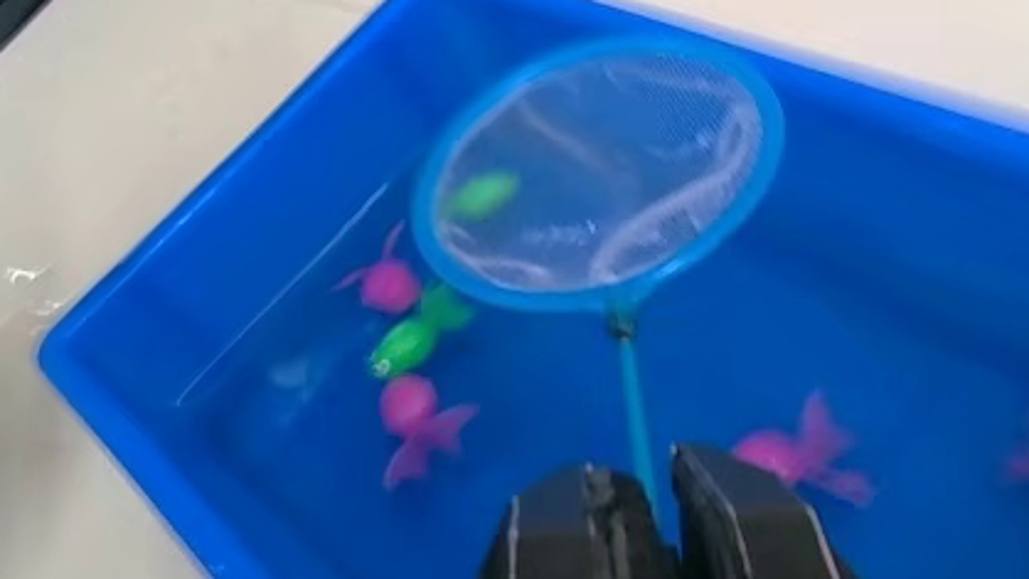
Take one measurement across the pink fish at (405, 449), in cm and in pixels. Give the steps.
Physical span ≈ 3.3 cm
Edges: (386, 488), (435, 391)
Span in pixels = √((435 - 386)² + (488 - 391)²) = 109 px
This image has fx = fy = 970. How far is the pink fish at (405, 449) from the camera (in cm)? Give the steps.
Distance from the camera = focal length · physical span / span in pixels = 970 · 3.3 / 109 = 29.4 cm
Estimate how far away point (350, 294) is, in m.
0.338
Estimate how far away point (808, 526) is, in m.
0.072
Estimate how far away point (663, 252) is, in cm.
18.2
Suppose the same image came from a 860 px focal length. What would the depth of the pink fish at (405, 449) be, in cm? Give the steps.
Distance from the camera = focal length · physical span / span in pixels = 860 · 3.3 / 109 = 26.0 cm
